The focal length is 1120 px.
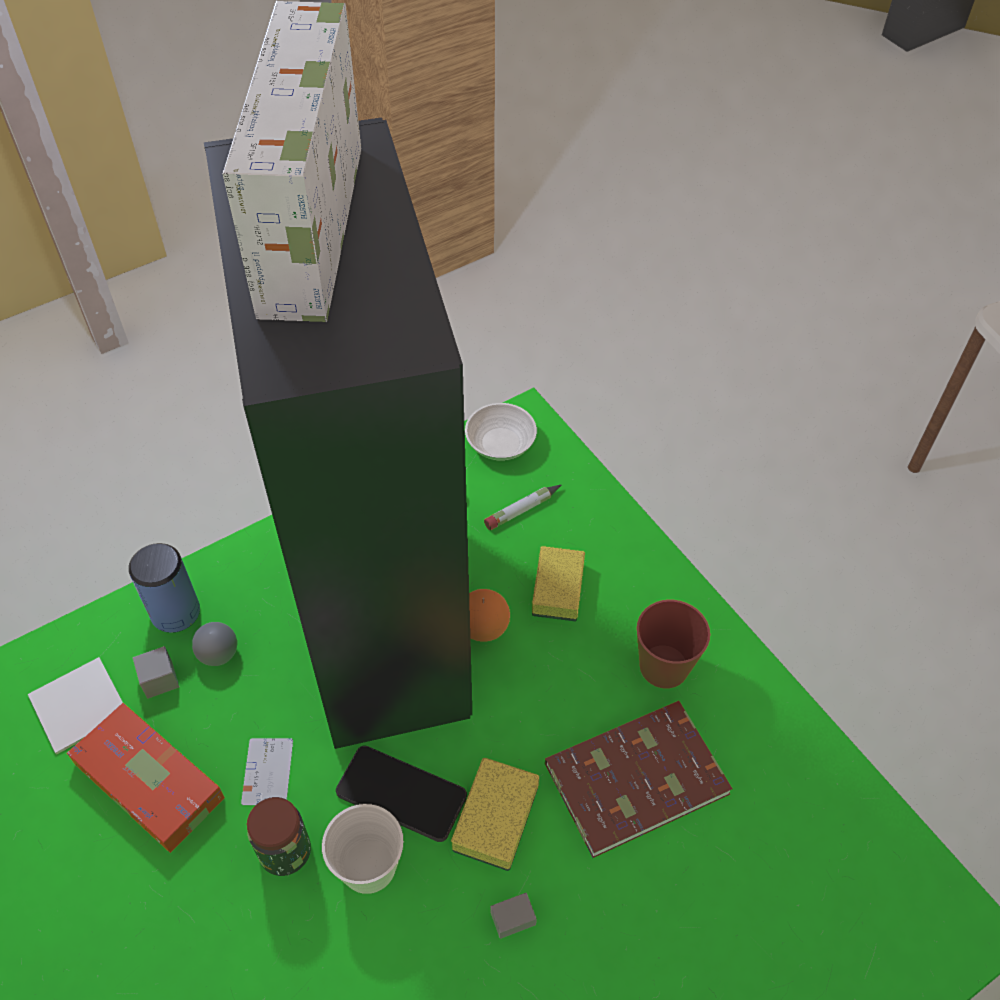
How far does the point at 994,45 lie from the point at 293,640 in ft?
10.239

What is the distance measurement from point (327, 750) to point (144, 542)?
43.59 inches

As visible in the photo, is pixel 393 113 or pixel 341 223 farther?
pixel 393 113

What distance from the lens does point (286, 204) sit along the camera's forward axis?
837mm

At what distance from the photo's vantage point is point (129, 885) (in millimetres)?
1293

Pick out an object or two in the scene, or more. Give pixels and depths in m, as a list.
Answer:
- bowl (500, 431): 1.699 m
- cup (363, 847): 1.317 m

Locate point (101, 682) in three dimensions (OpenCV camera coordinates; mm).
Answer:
(-512, 235, 1441)

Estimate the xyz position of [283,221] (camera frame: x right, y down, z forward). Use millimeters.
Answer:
(-164, -211, 850)

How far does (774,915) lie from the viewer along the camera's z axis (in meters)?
1.278

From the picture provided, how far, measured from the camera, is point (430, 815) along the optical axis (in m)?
1.337

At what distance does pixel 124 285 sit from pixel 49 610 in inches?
37.14

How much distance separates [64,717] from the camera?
4.631 feet

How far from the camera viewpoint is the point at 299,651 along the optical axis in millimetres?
1476

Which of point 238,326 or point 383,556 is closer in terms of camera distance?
point 238,326

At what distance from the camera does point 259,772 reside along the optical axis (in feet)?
4.511

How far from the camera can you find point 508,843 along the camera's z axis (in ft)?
4.235

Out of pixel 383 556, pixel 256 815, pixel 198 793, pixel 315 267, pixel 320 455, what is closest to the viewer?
pixel 315 267

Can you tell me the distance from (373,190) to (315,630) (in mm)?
447
